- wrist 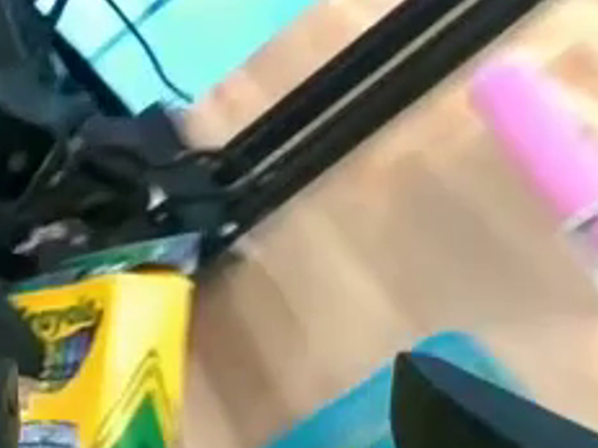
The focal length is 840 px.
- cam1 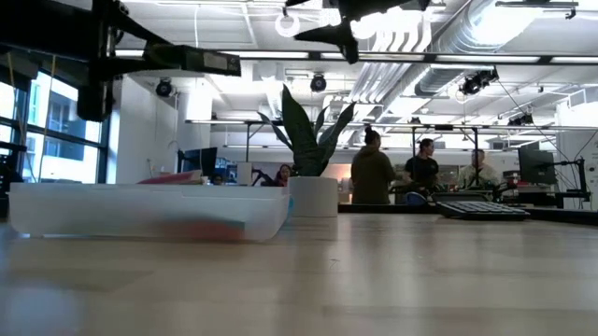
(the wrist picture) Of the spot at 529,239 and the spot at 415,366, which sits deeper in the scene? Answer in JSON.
{"value": "spot at 529,239"}

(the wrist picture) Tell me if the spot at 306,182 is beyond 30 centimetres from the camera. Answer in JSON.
{"value": true}

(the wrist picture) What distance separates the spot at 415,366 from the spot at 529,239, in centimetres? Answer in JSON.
{"value_cm": 39.1}

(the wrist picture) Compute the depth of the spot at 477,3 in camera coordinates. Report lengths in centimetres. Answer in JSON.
{"value_cm": 60.6}

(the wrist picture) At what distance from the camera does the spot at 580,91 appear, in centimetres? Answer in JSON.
{"value_cm": 53.3}

